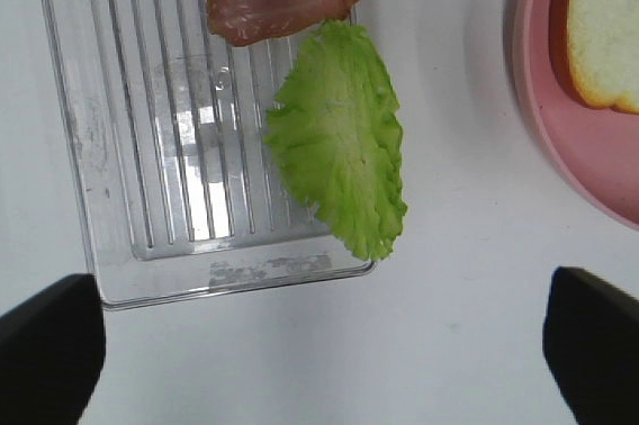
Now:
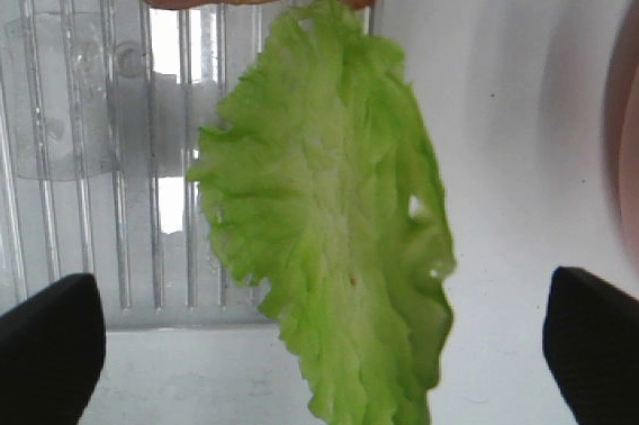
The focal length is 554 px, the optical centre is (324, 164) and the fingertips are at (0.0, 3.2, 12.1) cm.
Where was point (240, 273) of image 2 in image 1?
[300, 197]
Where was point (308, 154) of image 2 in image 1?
[330, 109]
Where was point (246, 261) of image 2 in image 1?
[303, 189]
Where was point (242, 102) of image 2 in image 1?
[288, 91]
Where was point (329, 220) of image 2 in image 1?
[347, 143]
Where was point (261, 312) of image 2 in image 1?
[316, 218]
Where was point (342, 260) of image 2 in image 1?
[357, 156]
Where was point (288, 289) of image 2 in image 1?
[331, 201]
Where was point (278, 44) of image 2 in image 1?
[305, 54]
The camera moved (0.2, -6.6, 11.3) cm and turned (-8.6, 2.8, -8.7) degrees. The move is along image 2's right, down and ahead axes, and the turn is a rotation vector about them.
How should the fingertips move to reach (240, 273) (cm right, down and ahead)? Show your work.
In image 1: (300, 197)
Lens distortion: small
Corrected for the turn = (300, 197) rotated by (8.6, -2.8, 8.7) degrees = (274, 108)
Disparity in y = 108 − 273 = -165 px
Pixels from centre = 108 − 164 = -56 px
Depth = (focal length × move down − pixels from centre × move ahead) / disparity = (554 × (-6.6) − (-56) × 11.3) / (-165) = (-3656.4 − (-632.8)) / (-165) = -3023.6 / (-165) = 18.3 cm
Right of the camera = (x − centre x) × depth / focal length = (240 − 324) × 18.3 / 554 = -2.8 cm
Down from the camera = (y − centre y) × depth / focal length = (273 − 164) × 18.3 / 554 = 3.6 cm
Offset = (right, down, depth) − fingertips = (-2.8, 3.6, 18.3) − (0.0, 3.2, 12.1) = (-2.8, 0.4, 6.2) cm
If I closed now, would that point be between the fingertips? no
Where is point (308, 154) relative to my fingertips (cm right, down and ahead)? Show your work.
In image 1: (330, 109)
Lens distortion: small
Corrected for the turn = (330, 109) rotated by (8.6, -2.8, 8.7) degrees = (318, 23)
Disparity in y = 23 − 154 = -131 px
Pixels from centre = 23 − 164 = -141 px
Depth = (focal length × move down − pixels from centre × move ahead) / disparity = (554 × (-6.6) − (-141) × 11.3) / (-131) = (-3656.4 − (-1593.3)) / (-131) = -2063.1 / (-131) = 15.7 cm
Right of the camera = (x − centre x) × depth / focal length = (308 − 324) × 15.7 / 554 = -0.5 cm
Down from the camera = (y − centre y) × depth / focal length = (154 − 164) × 15.7 / 554 = -0.3 cm
Offset = (right, down, depth) − fingertips = (-0.5, -0.3, 15.7) − (0.0, 3.2, 12.1) = (-0.5, -3.5, 3.6) cm
If I closed now, would that point be between the fingertips? no
